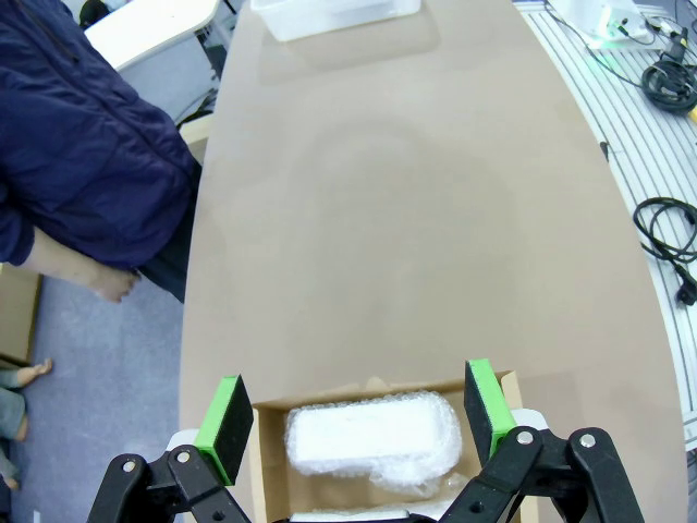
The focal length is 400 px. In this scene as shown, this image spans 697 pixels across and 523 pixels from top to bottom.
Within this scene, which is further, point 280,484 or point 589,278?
point 589,278

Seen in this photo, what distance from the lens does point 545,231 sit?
0.435 metres

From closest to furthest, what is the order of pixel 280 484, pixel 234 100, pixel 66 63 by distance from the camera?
1. pixel 280 484
2. pixel 66 63
3. pixel 234 100

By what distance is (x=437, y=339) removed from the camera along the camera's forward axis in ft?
1.367

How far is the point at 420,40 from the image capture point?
61.3 cm

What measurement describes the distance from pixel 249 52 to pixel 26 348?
2372 mm

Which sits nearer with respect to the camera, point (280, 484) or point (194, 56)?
point (280, 484)

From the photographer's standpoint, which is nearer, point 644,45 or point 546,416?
point 546,416

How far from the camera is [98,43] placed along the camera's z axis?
1.053m

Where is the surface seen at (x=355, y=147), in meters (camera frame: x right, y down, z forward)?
(0.004, -0.170, 0.544)

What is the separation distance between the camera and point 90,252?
0.627 m

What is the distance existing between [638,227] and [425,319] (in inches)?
16.46

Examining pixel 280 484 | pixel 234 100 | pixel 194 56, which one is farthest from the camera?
pixel 194 56

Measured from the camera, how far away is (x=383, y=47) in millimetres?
624

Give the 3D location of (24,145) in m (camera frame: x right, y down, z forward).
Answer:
(-0.482, -0.179, 0.416)

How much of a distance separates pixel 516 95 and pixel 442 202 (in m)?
0.227

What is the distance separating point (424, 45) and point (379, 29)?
10.4 centimetres

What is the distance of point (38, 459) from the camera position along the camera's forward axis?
154.9 cm

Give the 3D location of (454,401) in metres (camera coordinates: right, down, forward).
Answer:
(0.106, 0.138, 0.385)

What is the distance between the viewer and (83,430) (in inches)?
60.73

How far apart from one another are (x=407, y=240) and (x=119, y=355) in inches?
68.31

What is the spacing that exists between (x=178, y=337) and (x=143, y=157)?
1.185 m

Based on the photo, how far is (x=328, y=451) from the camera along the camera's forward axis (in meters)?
0.316
